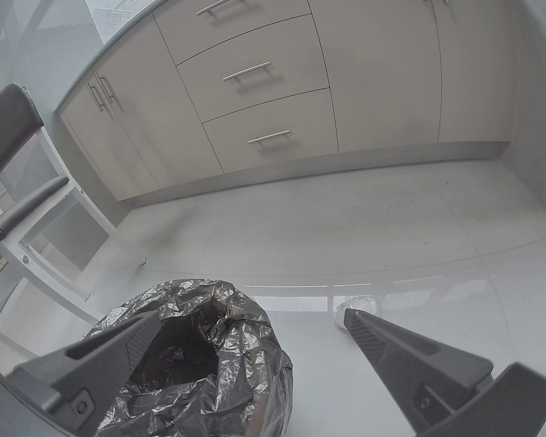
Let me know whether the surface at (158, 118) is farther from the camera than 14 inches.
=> yes
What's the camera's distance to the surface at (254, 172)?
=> about 31.6 inches
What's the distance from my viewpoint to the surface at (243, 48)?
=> about 17.4 inches
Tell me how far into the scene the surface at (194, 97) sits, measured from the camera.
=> about 21.8 inches
